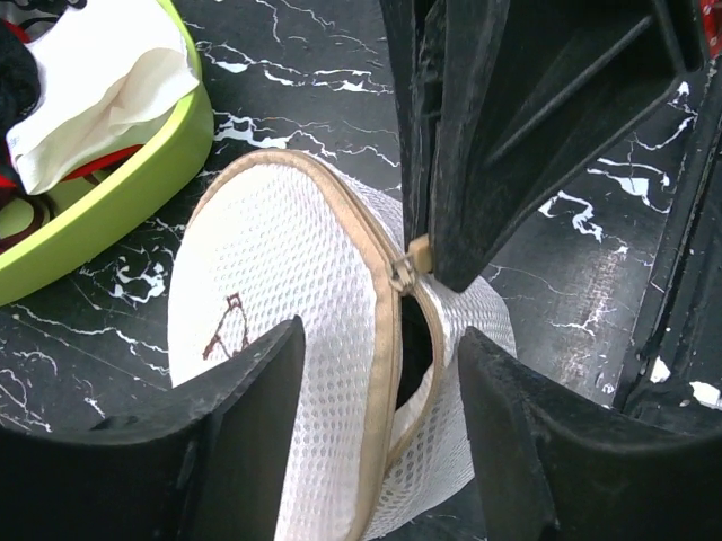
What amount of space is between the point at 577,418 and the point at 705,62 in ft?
0.316

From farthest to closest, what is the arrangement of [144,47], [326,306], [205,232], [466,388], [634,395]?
1. [634,395]
2. [144,47]
3. [205,232]
4. [326,306]
5. [466,388]

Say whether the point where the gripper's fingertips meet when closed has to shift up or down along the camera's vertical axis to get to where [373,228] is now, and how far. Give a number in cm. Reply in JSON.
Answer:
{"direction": "up", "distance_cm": 3.2}

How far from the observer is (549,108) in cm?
11.2

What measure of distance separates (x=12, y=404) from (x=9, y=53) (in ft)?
0.789

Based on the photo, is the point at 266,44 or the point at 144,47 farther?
the point at 266,44

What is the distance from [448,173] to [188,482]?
8.3cm

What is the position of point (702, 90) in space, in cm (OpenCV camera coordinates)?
(23.5, -12.4, 32.2)

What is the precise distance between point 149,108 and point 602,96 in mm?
264

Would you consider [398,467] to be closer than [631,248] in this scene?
Yes

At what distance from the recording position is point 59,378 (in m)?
0.353

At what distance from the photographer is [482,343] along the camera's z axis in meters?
0.121

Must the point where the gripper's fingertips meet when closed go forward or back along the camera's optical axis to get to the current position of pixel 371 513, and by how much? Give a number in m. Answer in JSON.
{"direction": "back", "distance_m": 0.019}

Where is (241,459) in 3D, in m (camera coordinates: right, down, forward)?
(-0.021, 0.034, 0.087)

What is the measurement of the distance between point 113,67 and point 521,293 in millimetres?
276

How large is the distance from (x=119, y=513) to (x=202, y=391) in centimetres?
3.8

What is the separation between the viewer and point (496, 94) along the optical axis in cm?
10.9

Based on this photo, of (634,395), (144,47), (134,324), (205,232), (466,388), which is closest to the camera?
(466,388)

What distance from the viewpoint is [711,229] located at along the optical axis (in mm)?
301

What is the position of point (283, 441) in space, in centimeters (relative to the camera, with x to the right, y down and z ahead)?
(-1.9, 4.2, 12.0)

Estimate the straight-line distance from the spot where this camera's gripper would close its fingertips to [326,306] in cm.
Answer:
1.8

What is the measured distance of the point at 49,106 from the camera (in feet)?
1.020

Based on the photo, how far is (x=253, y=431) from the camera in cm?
9.3

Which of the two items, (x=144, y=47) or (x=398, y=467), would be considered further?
(x=144, y=47)

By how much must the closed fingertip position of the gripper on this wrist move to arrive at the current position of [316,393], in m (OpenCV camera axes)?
(-0.019, 0.017, 0.000)

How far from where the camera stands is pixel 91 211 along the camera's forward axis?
0.293 metres

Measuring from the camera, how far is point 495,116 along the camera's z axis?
0.113 metres
